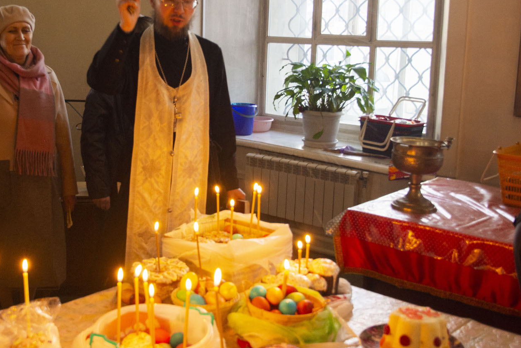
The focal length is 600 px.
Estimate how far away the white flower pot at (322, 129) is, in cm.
393.8
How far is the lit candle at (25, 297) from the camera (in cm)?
118.8
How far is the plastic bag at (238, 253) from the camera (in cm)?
164.6
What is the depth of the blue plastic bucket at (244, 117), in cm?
434.8
